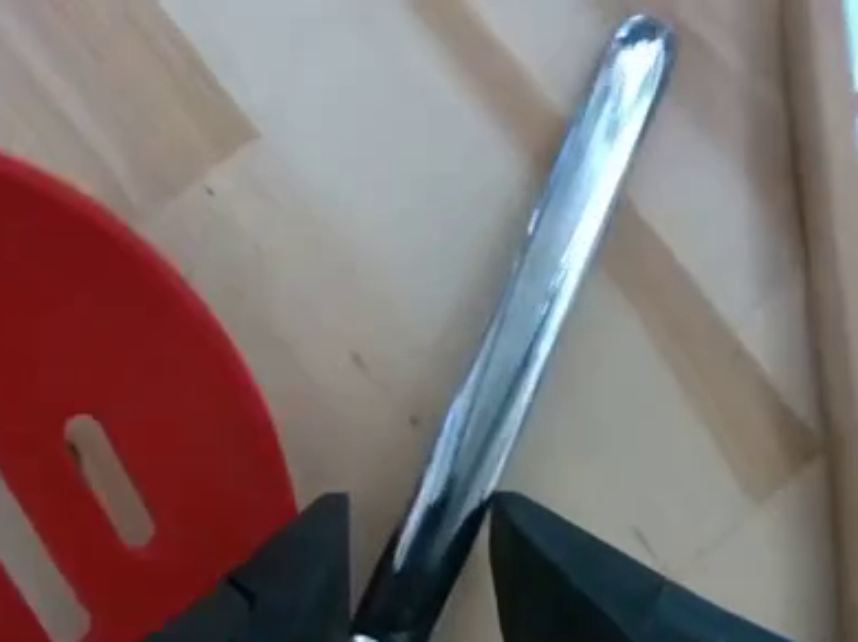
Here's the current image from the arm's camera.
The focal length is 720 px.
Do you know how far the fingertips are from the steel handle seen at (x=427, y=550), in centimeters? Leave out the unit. 0.4
